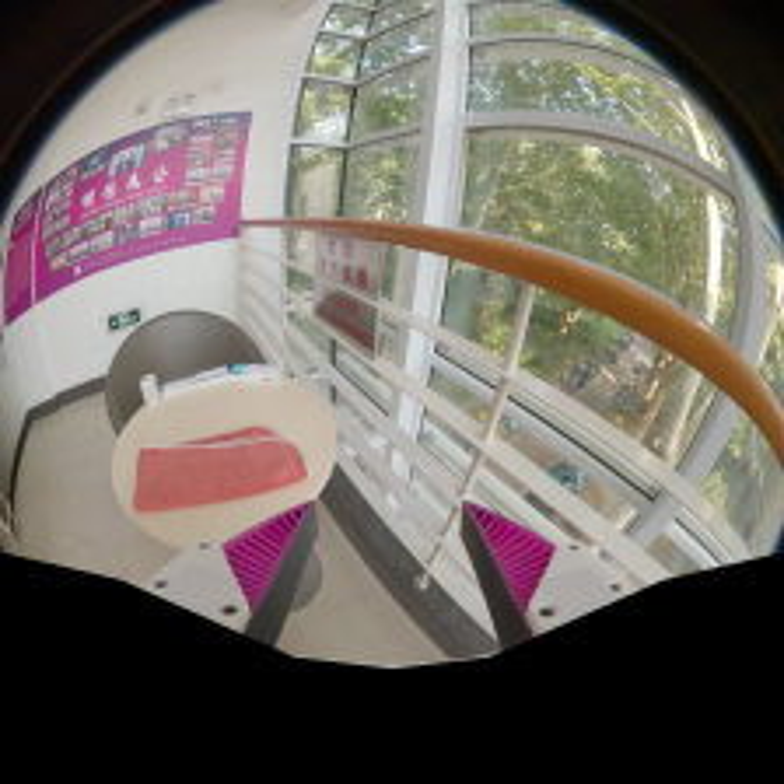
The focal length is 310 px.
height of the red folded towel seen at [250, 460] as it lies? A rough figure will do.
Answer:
0.03 m
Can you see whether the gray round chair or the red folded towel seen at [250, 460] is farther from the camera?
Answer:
the gray round chair
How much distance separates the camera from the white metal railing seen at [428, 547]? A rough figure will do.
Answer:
0.92 m
